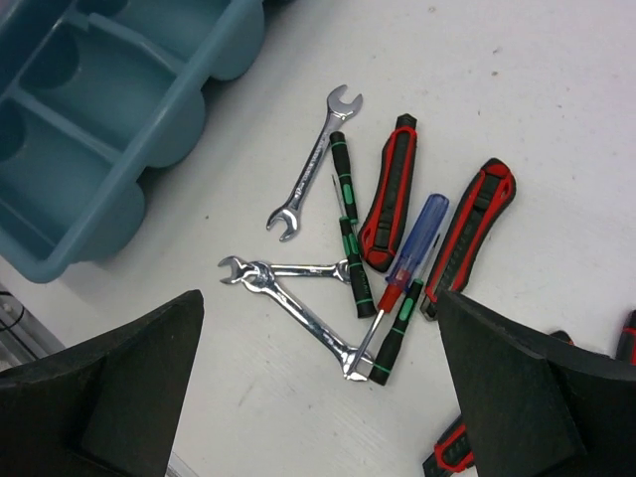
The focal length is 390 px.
Measured from the fingertips, the blue screwdriver at [415, 243] is 0.225m away.
